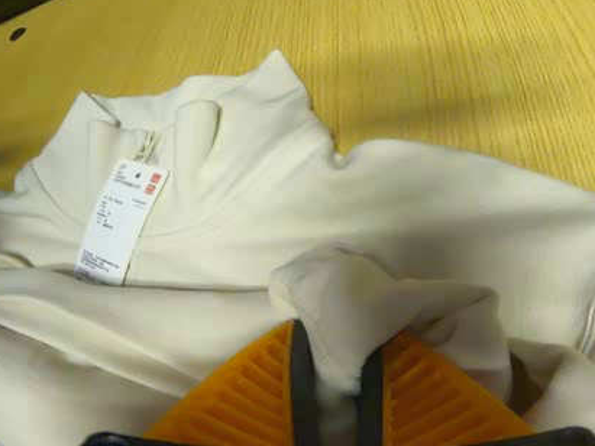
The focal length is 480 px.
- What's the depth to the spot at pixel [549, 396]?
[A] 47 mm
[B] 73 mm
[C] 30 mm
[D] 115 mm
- D
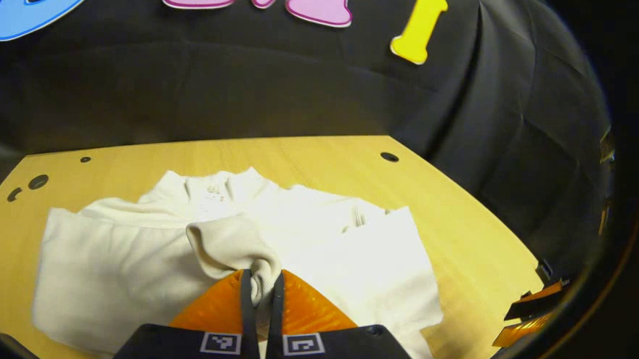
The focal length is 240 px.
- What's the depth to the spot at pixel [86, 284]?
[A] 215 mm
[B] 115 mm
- B
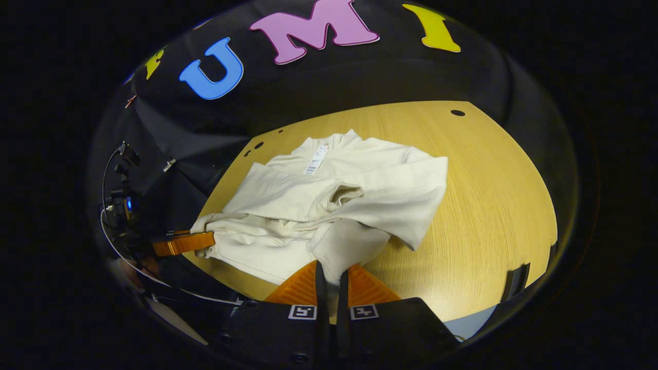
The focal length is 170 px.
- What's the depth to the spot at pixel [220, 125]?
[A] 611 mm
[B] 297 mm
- A
